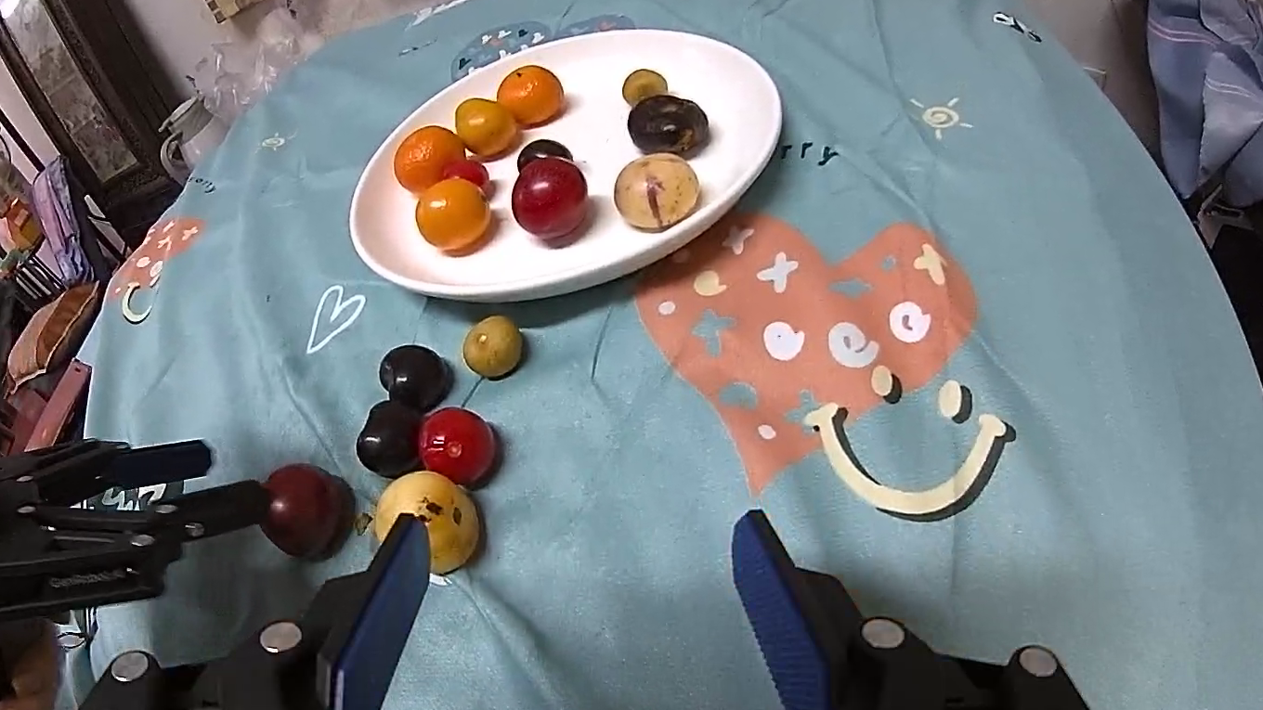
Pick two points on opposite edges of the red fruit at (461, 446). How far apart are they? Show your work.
Real size ≈ 3.2 cm
Edge pixels: (421, 426), (493, 462)
Apparent size = √((493 - 421)² + (462 - 426)²) = 80 px
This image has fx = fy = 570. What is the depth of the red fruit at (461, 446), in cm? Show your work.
Distance = focal length × real size / apparent size = 570 × 3.2 / 80 = 22.8 cm
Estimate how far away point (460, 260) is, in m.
0.30
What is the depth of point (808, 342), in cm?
21.6
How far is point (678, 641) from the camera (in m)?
0.17
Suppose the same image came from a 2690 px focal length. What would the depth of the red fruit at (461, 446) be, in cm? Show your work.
Distance = focal length × real size / apparent size = 2690 × 3.2 / 80 = 107.6 cm
